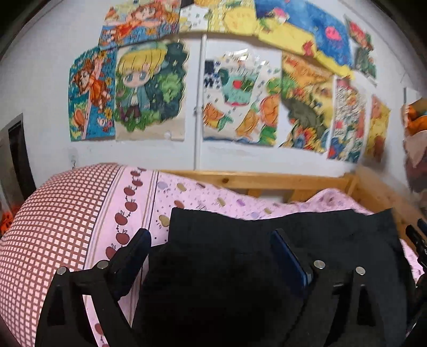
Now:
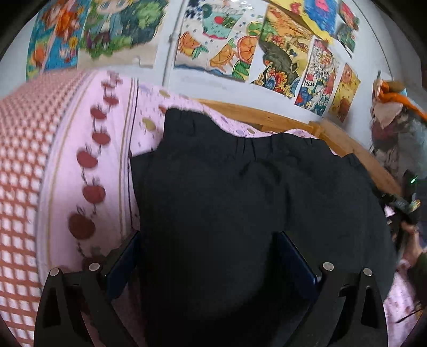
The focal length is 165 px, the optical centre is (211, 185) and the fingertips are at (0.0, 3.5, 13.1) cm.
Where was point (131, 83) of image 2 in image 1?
[150, 182]
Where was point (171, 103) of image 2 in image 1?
[186, 197]
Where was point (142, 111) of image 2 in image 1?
[159, 209]
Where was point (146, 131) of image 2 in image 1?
[161, 226]
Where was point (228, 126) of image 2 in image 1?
[243, 209]
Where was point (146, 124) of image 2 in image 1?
[161, 221]
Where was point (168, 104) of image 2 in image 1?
[183, 198]
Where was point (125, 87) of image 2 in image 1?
[145, 188]
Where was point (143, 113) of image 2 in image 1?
[159, 210]
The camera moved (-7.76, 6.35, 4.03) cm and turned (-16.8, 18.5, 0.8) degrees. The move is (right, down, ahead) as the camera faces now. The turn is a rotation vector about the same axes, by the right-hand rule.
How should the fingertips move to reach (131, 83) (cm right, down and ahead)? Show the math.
In image 1: (150, 182)
Lens distortion: too large to triangulate
Estimated depth ≈ 17.5 cm
Right of the camera ≈ -11.0 cm
Down from the camera ≈ -14.1 cm
Offset = (right, down, depth) - fingertips = (-11.0, -14.1, 17.5) - (0.0, 3.5, 13.1) = (-11.0, -17.6, 4.4) cm
Between the fingers? no
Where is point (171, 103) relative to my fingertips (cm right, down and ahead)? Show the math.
In image 1: (186, 197)
Lens distortion: too large to triangulate
Estimated depth ≈ 22.1 cm
Right of the camera ≈ -6.0 cm
Down from the camera ≈ -12.5 cm
Offset = (right, down, depth) - fingertips = (-6.0, -12.5, 22.1) - (0.0, 3.5, 13.1) = (-6.0, -16.0, 9.0) cm
Between the fingers? no
